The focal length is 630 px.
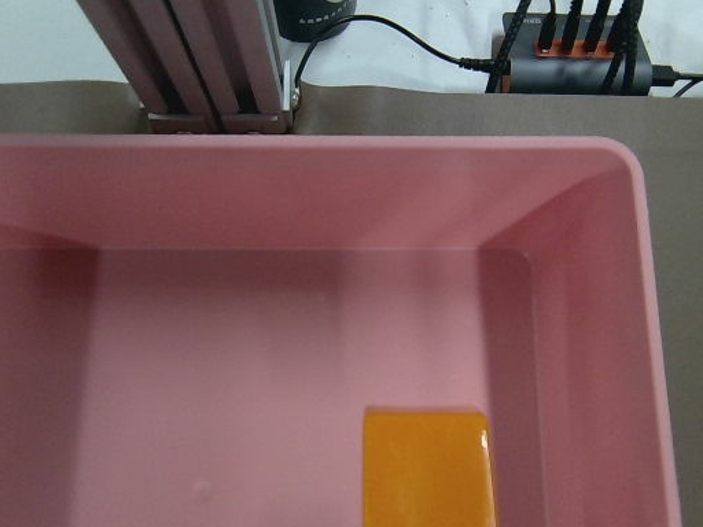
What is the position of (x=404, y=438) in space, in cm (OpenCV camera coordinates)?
(1.0, 3.5, 12.4)

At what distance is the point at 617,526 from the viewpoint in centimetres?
21.1

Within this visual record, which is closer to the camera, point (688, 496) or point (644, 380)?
point (644, 380)

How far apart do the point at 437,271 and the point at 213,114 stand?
5.00 inches

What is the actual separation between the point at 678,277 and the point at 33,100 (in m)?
0.332

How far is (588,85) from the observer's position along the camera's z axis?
0.414 meters

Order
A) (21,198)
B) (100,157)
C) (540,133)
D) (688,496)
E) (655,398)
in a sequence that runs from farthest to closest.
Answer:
(540,133)
(688,496)
(21,198)
(100,157)
(655,398)

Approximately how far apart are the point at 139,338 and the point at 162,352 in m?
0.013

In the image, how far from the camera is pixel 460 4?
464 millimetres

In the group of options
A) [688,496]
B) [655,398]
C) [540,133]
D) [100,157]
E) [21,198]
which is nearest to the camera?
[655,398]

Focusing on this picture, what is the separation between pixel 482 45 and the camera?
0.454 meters

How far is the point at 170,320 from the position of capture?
0.297 metres

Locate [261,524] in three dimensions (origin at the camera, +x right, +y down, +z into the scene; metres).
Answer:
(-0.039, 0.113, 0.274)

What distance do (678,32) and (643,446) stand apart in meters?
0.378

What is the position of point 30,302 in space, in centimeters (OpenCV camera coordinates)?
(-14.8, 1.8, 30.0)

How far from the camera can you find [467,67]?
42.8cm

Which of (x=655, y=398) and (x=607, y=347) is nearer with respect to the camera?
(x=655, y=398)

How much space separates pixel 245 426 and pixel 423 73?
282 mm

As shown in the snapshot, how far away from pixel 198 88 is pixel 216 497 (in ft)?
0.580

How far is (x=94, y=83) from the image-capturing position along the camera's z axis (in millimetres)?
329

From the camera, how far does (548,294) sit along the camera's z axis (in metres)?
0.283

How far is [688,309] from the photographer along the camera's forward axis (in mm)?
298

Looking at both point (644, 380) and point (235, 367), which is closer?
point (644, 380)
